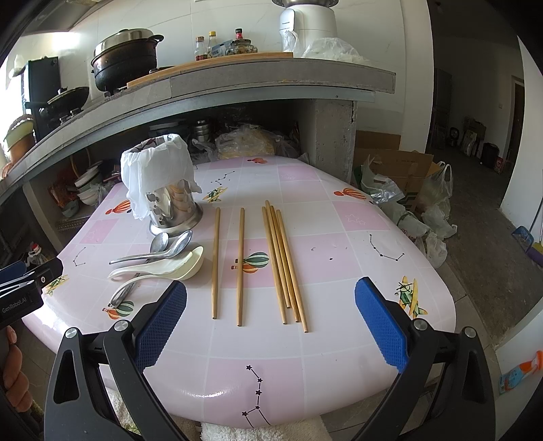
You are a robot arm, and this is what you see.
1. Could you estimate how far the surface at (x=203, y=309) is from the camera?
0.238 m.
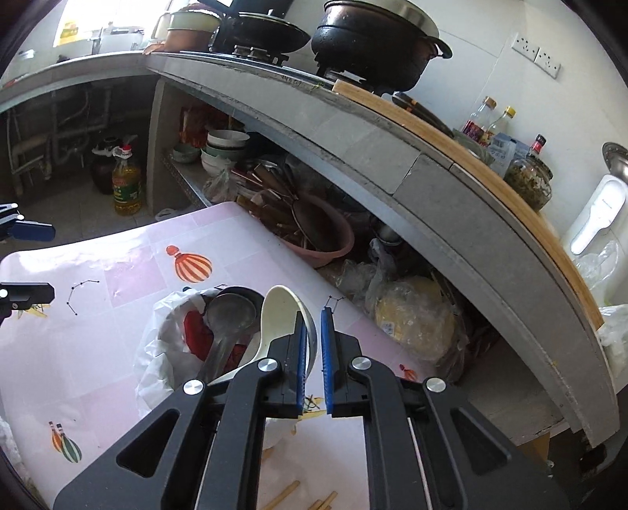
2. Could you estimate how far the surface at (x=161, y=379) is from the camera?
0.104 m.
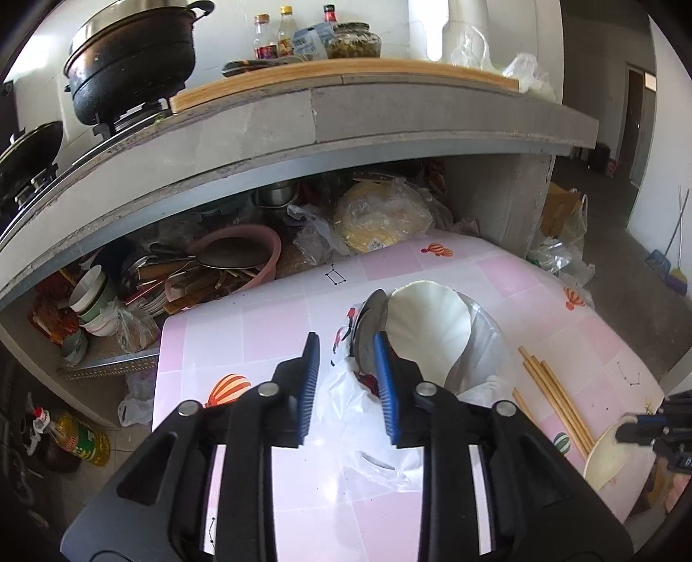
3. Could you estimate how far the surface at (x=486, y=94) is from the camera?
0.237 m.
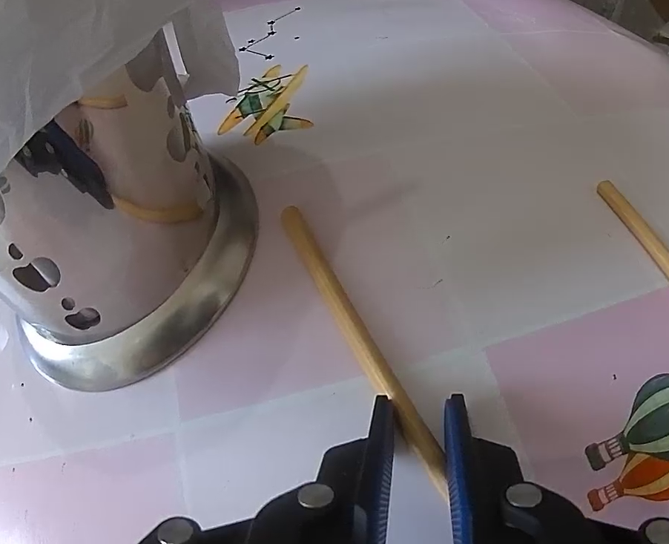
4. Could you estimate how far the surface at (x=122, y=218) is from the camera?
0.119 m.
